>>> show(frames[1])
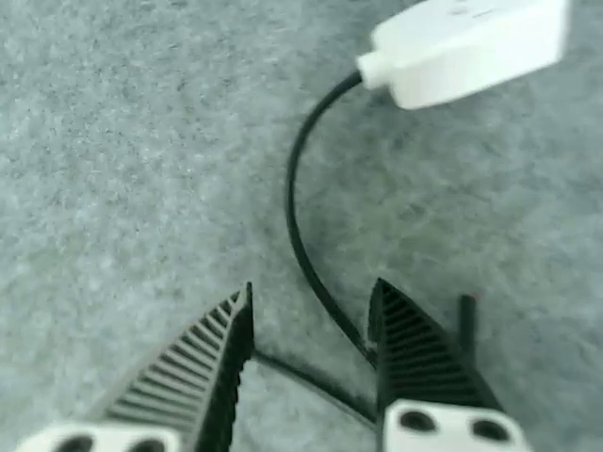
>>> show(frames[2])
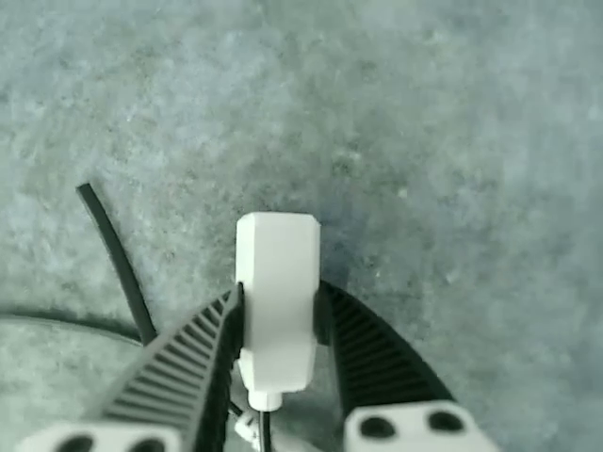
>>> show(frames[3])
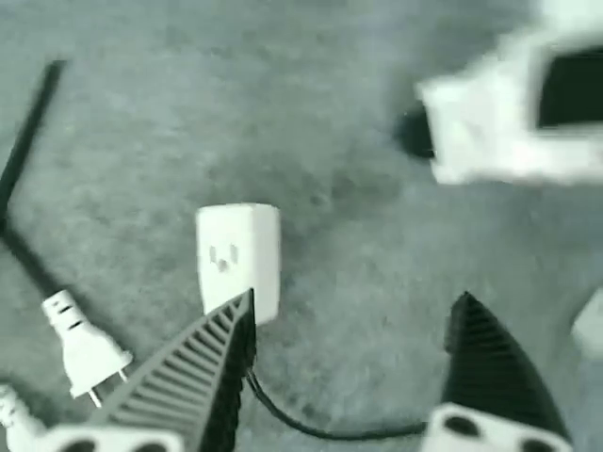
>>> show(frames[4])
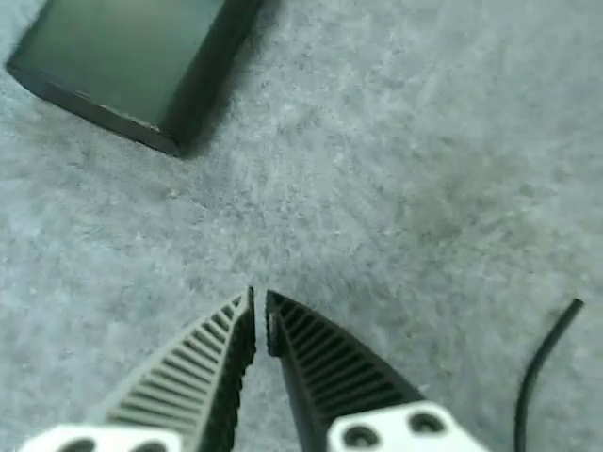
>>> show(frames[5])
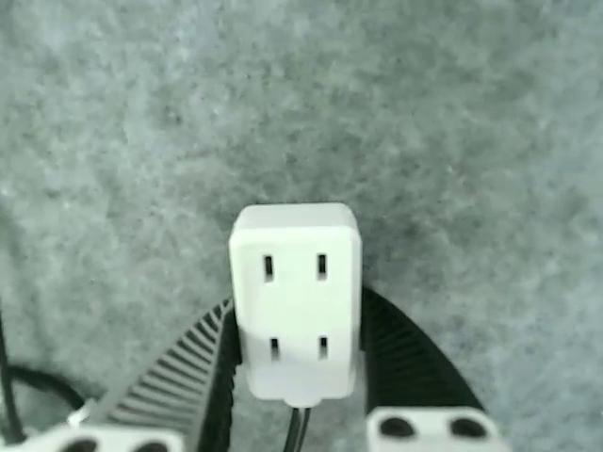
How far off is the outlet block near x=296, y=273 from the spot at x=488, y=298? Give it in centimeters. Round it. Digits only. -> 6
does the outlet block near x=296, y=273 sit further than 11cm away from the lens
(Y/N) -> N
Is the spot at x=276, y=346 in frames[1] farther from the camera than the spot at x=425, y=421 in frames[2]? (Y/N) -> Y
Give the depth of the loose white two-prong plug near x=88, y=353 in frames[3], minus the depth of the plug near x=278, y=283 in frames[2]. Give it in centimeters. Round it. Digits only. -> 4
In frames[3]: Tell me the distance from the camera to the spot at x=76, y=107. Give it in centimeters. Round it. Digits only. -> 16
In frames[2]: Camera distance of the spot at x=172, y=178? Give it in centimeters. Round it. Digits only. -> 14
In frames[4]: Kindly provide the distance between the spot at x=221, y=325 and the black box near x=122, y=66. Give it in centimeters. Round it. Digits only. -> 9
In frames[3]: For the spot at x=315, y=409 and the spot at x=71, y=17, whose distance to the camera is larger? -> spot at x=315, y=409
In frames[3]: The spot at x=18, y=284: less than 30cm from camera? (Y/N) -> Y
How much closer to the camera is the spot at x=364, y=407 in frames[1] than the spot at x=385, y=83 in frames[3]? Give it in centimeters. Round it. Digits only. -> 5
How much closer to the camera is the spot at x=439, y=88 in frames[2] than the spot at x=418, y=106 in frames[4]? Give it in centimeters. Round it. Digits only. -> 3
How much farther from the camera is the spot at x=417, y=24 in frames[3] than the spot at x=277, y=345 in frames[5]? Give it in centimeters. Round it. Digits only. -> 9
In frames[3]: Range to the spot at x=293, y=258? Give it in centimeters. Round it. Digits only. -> 18
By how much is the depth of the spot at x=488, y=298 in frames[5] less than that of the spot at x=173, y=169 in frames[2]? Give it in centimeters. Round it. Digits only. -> 3
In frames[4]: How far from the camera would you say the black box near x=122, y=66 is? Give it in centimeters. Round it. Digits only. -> 13
